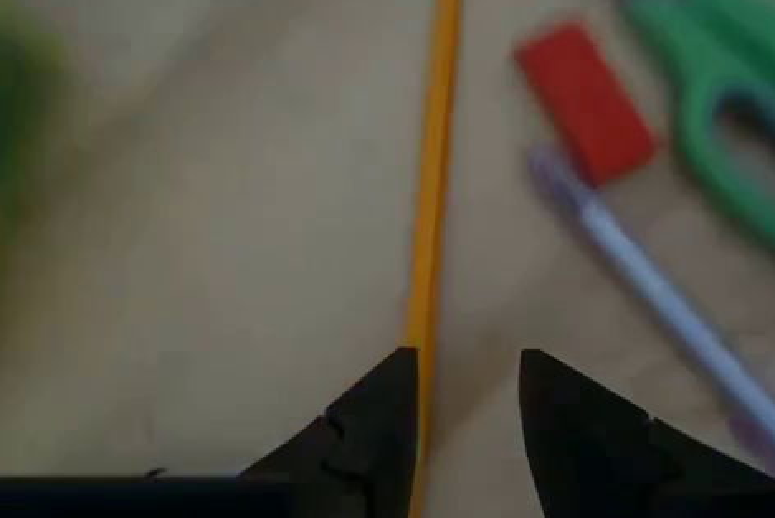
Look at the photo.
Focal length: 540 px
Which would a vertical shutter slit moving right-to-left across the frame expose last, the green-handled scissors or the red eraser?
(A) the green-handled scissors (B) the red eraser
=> B
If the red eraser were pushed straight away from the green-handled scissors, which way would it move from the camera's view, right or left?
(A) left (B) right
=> A
